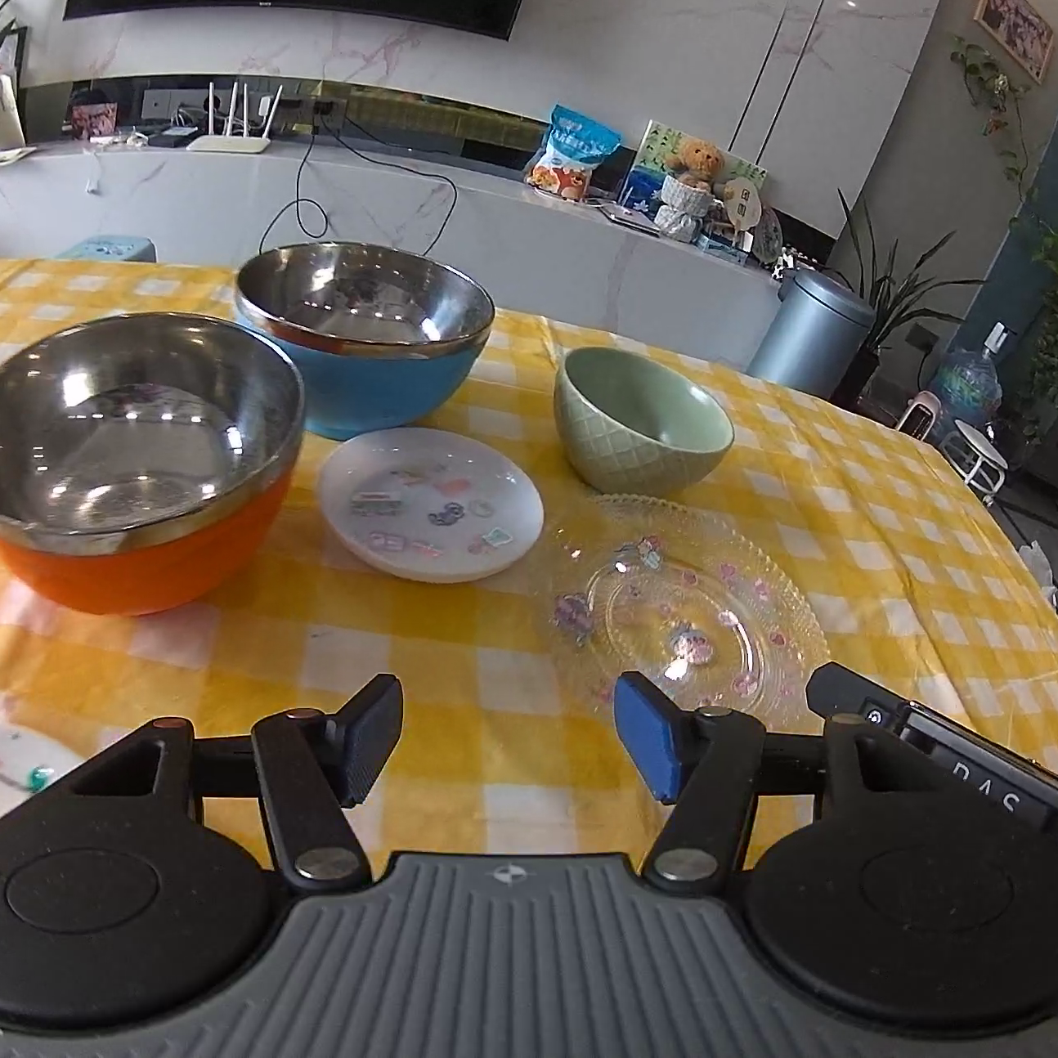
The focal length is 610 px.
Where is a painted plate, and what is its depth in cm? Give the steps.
Position in the image: (425, 506)
Edges: (316, 487), (542, 524)
Span in pixels = sqrt((542 - 316)^2 + (524 - 487)^2) = 229 px
Physical span ≈ 9.4 cm
Depth = focal length * physical span / span in pixels = 610 * 9.4 / 229 = 25.0 cm
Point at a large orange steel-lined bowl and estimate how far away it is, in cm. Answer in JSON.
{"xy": [126, 458], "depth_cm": 18.3}
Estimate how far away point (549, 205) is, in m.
1.258
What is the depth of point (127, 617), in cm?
18.2
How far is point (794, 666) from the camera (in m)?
0.247
